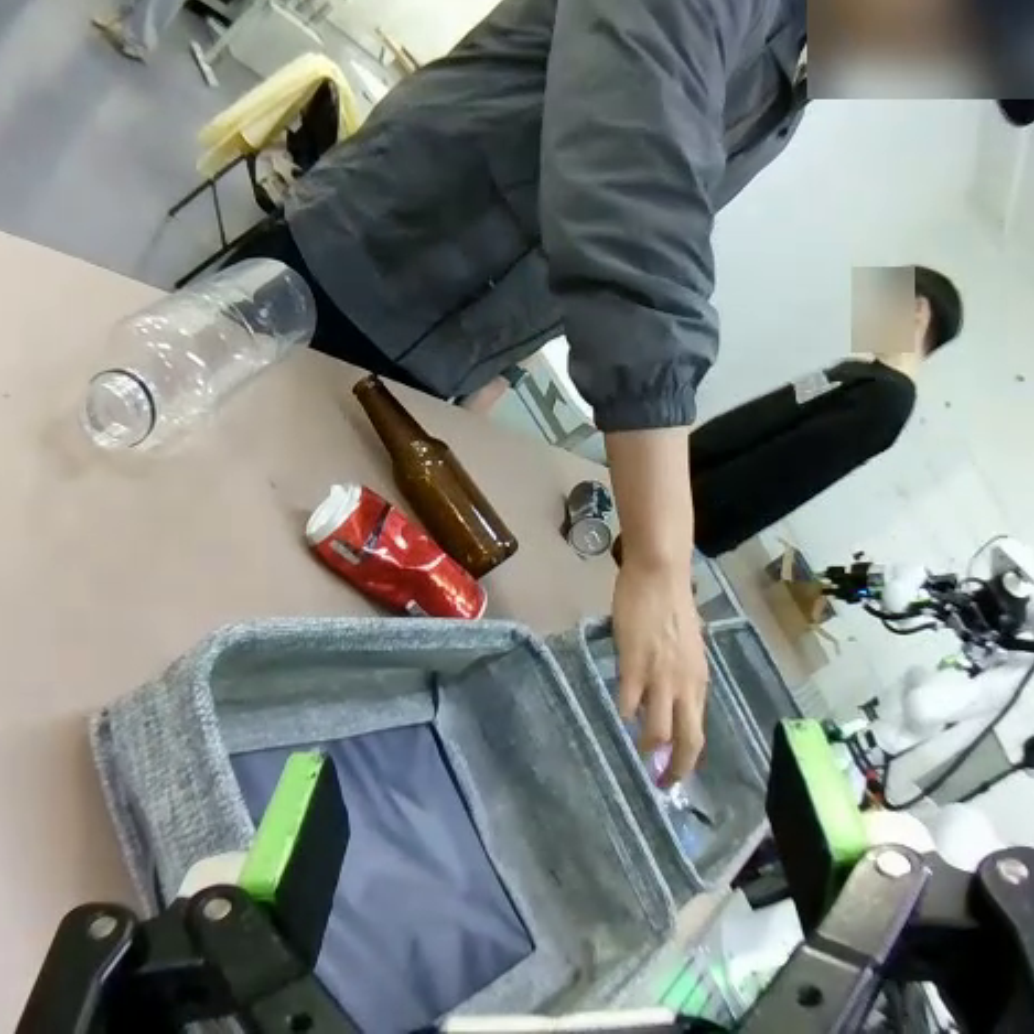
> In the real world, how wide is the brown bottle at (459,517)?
approximately 2 inches
